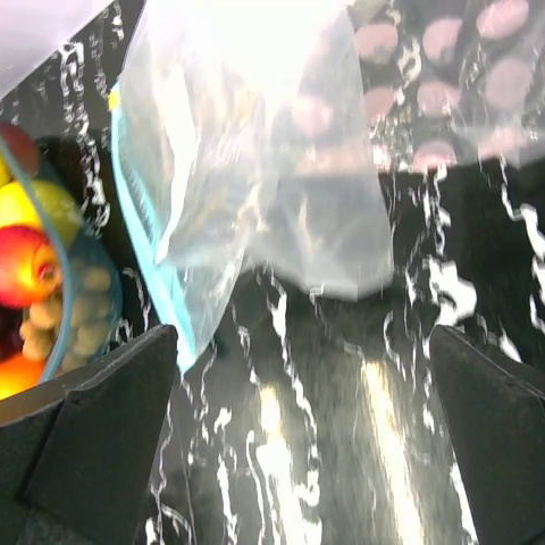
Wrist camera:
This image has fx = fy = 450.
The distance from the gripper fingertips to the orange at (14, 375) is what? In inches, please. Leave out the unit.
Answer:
15.0
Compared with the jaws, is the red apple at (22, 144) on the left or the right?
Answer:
left
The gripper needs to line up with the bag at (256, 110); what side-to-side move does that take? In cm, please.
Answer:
3.0 left
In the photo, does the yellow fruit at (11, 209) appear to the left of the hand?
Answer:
Yes
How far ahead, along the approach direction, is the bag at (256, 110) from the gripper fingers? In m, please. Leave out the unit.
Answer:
0.177
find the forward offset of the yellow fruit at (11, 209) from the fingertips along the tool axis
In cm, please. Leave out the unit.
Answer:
21.9
